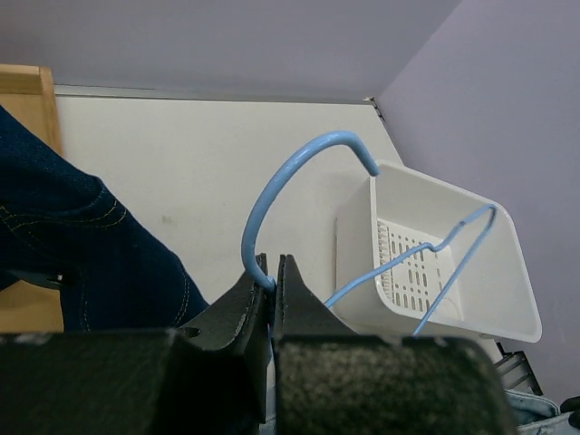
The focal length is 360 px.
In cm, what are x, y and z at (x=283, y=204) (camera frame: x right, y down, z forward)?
(-1.0, -3.4, 71.5)

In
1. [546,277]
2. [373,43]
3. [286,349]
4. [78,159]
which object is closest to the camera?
[286,349]

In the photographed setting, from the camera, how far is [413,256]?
0.77 metres

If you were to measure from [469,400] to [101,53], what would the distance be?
0.73 meters

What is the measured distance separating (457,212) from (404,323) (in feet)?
1.03

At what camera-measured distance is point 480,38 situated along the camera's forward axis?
771 millimetres

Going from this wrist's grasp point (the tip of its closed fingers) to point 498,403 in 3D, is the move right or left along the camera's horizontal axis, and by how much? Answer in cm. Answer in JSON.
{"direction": "right", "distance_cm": 2.3}

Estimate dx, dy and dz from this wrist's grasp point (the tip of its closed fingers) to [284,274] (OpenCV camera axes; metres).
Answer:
(0.004, 0.000, -0.033)

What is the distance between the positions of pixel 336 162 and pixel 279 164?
153mm

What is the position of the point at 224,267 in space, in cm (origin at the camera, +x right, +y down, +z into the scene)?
(-10.8, 7.8, 60.4)

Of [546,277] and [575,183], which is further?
[546,277]

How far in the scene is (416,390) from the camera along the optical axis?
3.0 centimetres

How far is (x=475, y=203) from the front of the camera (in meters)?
0.72

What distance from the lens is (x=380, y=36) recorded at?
808mm

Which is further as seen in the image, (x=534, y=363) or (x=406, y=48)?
(x=406, y=48)

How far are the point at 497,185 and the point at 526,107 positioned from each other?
0.17m

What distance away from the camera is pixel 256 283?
0.356 feet

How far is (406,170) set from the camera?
65.9 cm

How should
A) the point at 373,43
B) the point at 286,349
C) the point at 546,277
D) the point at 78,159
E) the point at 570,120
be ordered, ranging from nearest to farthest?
1. the point at 286,349
2. the point at 78,159
3. the point at 570,120
4. the point at 546,277
5. the point at 373,43

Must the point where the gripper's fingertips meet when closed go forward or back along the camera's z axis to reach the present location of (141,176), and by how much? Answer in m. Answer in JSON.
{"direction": "forward", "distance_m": 0.466}

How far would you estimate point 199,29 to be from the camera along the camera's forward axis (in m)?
0.63

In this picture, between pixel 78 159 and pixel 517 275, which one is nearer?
pixel 78 159

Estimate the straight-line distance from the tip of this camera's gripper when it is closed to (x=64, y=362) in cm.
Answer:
11.8

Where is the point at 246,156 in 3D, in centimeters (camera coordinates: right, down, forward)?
(-8.4, -13.3, 72.9)

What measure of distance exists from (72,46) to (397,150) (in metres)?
0.81

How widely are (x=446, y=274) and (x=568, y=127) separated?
1.198ft

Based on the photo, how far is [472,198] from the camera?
2.327 feet
